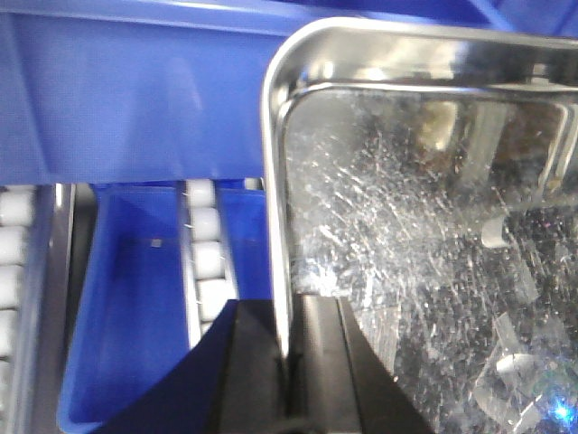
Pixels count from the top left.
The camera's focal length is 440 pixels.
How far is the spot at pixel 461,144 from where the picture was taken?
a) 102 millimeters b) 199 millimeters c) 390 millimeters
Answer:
b) 199 millimeters
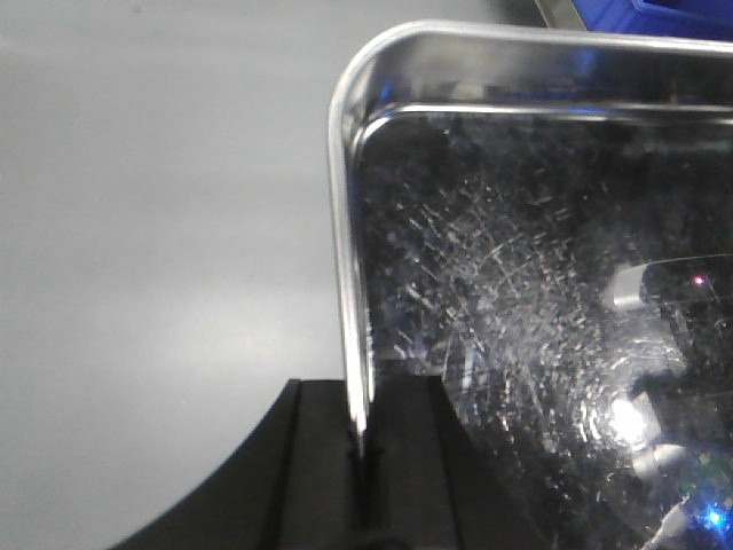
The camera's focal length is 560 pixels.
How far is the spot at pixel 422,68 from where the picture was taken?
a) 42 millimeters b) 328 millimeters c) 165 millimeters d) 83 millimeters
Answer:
c) 165 millimeters
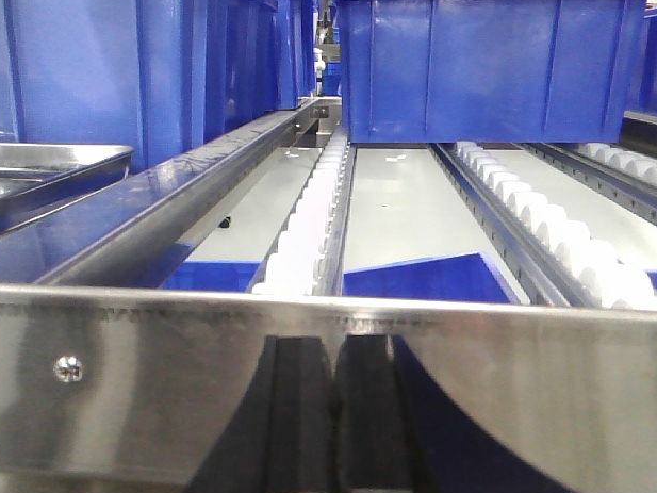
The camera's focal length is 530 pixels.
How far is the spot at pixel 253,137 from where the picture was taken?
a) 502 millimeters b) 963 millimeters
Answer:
a) 502 millimeters
